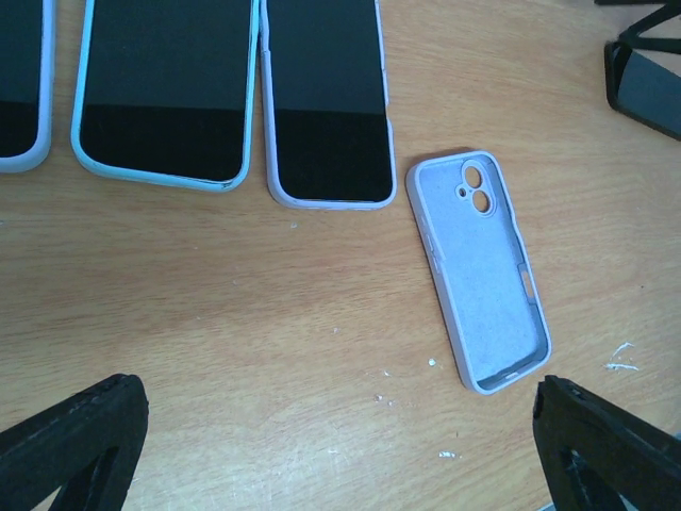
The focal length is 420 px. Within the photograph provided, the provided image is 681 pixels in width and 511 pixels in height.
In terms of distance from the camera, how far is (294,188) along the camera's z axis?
215 mm

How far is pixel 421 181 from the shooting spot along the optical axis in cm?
26.6

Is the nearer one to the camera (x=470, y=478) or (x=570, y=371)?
(x=470, y=478)

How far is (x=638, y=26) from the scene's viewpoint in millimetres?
394

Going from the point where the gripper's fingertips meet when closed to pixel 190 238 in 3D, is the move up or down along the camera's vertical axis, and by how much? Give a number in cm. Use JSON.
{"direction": "up", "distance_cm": 4.0}

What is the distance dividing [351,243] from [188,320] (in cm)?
9.7

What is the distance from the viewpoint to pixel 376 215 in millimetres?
250

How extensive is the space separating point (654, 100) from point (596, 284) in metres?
0.221

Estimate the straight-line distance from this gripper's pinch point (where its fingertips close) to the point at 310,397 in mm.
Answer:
128

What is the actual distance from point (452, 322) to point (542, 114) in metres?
0.202

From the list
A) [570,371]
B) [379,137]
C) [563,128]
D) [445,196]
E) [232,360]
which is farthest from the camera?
[563,128]

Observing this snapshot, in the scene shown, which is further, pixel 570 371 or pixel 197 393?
pixel 570 371

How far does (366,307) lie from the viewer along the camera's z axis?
0.238 metres

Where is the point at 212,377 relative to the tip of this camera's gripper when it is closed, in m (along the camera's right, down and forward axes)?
(-0.059, 0.025, 0.099)

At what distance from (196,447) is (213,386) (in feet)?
0.089

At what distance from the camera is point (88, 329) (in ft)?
0.571

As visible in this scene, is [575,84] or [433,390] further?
[575,84]

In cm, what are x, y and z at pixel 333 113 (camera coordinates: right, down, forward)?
(-0.2, -7.8, 23.2)

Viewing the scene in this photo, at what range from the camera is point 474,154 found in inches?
11.12

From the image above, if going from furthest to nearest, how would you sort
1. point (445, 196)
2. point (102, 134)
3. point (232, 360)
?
point (445, 196)
point (232, 360)
point (102, 134)

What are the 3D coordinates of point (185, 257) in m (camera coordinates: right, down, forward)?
(-0.072, 0.002, 0.196)

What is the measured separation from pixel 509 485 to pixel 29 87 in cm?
33.7

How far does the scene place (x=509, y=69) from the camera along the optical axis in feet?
1.072

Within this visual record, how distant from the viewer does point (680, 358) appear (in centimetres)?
38.6

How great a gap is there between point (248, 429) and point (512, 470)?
18.3 cm

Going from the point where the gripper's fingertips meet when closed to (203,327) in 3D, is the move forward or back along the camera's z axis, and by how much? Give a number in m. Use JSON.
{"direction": "forward", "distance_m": 0.101}

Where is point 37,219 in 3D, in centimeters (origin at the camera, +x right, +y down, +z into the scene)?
(-12.4, -1.4, 17.1)
